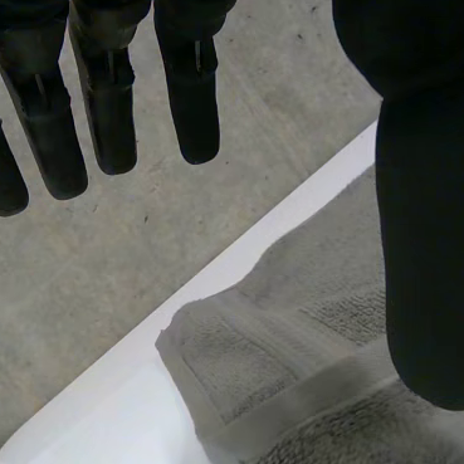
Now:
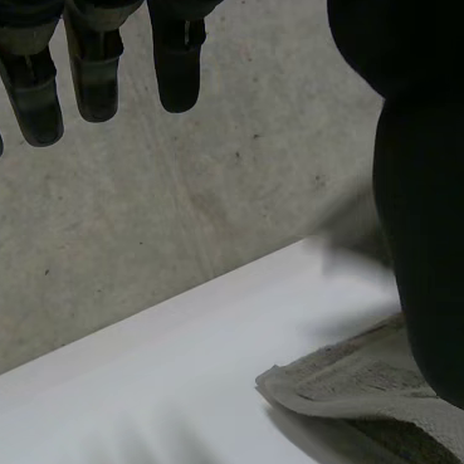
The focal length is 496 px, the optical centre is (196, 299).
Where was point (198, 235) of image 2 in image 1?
[281, 136]
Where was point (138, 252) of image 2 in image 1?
[227, 172]
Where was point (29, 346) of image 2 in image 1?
[151, 294]
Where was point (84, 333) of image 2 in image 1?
[198, 268]
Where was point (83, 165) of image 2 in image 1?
[149, 100]
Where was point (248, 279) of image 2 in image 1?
[349, 164]
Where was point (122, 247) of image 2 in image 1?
[210, 171]
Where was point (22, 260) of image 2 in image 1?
[120, 214]
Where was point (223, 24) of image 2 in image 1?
out of view
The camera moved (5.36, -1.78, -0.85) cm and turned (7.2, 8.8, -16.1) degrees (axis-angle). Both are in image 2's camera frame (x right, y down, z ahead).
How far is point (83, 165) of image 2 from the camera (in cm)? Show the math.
Same point in image 1: (149, 100)
Lens distortion: small
Corrected for the turn = (149, 100) rotated by (-7.2, -8.8, 16.1) degrees = (123, 150)
Parallax in x = 123 − 83 = 40 px
Pixels from centre = 123 − 196 = -73 px
Depth = (focal length × move right − pixels from centre × move ahead) / parallax = (496 × 5.36 − (-73) × (-0.85)) / 40 = (2658.56 − 62.05) / 40 = 2596.51 / 40 = 64.9 cm
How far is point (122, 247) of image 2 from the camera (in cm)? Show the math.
Same point in image 1: (210, 171)
Lens distortion: small
Corrected for the turn = (210, 171) rotated by (-7.2, -8.8, 16.1) degrees = (161, 233)
Parallax in x = 161 − 122 = 39 px
Pixels from centre = 161 − 196 = -35 px
Depth = (focal length × move right − pixels from centre × move ahead) / parallax = (496 × 5.36 − (-35) × (-0.85)) / 39 = (2658.56 − 29.75) / 39 = 2628.81 / 39 = 67.4 cm
